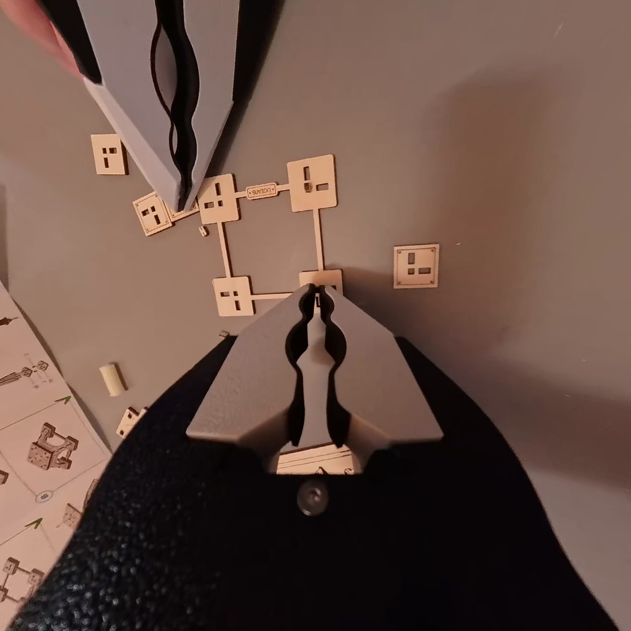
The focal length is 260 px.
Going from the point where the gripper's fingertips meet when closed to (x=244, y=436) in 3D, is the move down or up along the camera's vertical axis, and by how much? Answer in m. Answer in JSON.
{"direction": "down", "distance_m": 0.044}

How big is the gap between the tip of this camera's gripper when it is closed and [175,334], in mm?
115

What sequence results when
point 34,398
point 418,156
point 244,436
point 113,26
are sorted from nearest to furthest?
point 244,436 < point 113,26 < point 418,156 < point 34,398

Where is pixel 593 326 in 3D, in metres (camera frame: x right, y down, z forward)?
(0.137, 0.006, 0.131)

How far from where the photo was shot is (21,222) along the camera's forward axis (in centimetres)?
20.2

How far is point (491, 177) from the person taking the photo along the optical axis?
0.125m

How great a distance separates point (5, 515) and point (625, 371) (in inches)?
16.60

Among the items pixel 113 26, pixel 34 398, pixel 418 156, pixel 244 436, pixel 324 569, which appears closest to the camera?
pixel 324 569

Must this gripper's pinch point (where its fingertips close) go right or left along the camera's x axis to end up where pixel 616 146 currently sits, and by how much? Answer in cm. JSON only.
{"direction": "right", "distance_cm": 12.7}

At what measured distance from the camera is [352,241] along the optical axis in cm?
14.8

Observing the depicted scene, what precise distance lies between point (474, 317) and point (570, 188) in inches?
2.74

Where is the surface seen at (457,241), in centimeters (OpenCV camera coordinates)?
(7.3, -3.8, 13.6)

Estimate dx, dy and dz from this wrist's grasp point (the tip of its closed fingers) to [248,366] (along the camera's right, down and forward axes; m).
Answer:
(-0.021, 0.031, -0.069)

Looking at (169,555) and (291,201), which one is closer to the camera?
(169,555)

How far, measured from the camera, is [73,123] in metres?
0.170

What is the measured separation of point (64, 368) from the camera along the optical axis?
23.3cm

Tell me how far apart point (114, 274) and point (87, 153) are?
0.079m

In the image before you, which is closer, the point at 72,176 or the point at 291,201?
the point at 291,201

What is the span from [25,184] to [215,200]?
0.156 metres

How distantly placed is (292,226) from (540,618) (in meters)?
0.157

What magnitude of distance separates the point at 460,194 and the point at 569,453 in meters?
0.155

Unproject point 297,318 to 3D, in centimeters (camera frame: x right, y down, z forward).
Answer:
(-0.7, 0.1, 10.5)

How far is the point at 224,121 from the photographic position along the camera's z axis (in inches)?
5.34

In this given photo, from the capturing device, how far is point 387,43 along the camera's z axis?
12.2 centimetres

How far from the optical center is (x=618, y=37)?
10.4cm

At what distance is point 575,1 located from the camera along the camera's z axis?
0.104 metres

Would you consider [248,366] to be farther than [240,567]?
Yes
